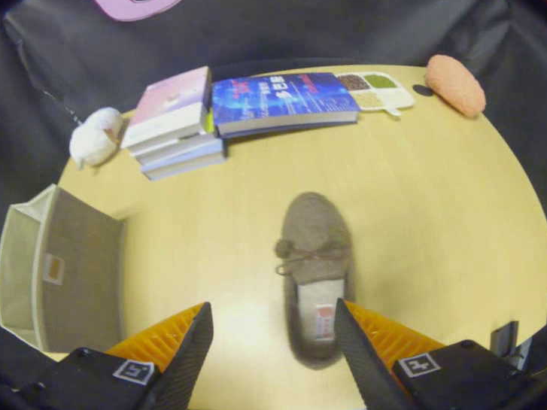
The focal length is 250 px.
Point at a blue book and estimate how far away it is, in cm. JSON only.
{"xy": [290, 100], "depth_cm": 41.3}
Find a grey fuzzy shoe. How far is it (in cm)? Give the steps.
Pixel: (314, 247)
Edge pixels: (283, 281), (352, 278)
Size in the image = √((352 − 283)² + (281 − 278)²) = 69 px
Real size ≈ 7.7 cm
Distance = focal length × real size / size in the image = 250 × 7.7 / 69 = 27.9 cm
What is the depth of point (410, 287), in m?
0.282
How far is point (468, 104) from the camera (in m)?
0.356
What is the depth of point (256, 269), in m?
0.332
